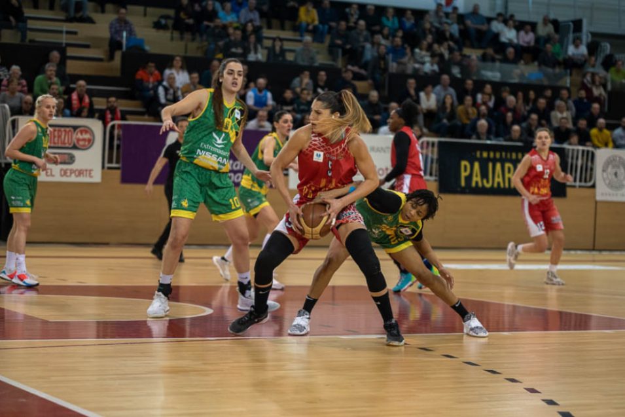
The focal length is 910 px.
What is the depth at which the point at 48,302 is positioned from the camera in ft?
27.4

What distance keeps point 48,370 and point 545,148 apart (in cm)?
887

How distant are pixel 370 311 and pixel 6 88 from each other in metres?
10.7

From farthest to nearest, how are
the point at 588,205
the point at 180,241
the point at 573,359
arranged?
the point at 588,205 → the point at 180,241 → the point at 573,359

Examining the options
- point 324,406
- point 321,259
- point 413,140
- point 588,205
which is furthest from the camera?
point 588,205

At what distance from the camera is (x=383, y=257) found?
52.7 ft

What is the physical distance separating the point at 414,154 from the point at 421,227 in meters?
3.43

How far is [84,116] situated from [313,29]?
838 cm

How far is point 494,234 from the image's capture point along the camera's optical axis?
63.9 feet

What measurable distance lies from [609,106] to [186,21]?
11859 mm

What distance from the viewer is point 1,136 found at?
15500mm

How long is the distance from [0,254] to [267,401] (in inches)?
395

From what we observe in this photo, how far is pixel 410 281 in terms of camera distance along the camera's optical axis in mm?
10367

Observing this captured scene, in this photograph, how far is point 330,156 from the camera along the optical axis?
254 inches

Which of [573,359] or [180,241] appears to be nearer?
[573,359]

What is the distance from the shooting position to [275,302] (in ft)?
28.2

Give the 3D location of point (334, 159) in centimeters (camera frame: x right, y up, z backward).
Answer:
(15, 35, -646)

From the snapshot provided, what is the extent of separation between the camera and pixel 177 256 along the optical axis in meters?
7.52

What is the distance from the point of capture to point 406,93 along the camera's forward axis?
21.0 m

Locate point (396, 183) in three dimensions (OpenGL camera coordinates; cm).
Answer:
(97, 29, -1049)

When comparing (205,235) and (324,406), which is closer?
(324,406)

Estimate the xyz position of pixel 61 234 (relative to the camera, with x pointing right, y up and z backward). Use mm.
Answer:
(-4489, -469, -16250)
